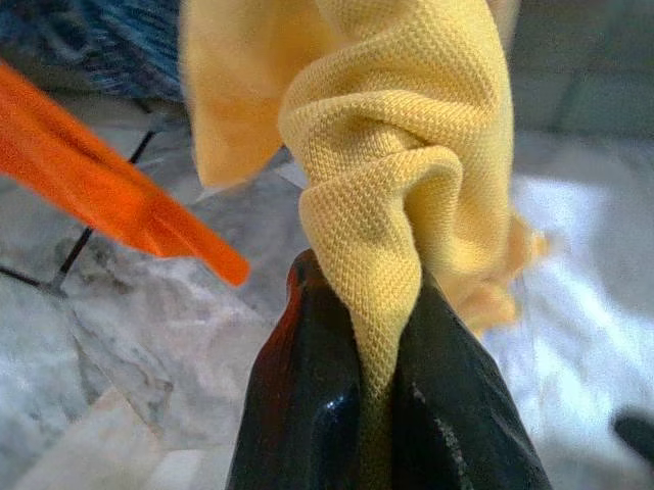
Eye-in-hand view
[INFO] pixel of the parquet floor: Not found
[INFO] camera-to-point at 517,394 distance: 686 millimeters
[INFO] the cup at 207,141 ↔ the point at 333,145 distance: No cup in this image
[INFO] the point at 576,377 depth from viewpoint: 685 millimeters
[INFO] yellow fabric position in the image: 383,193
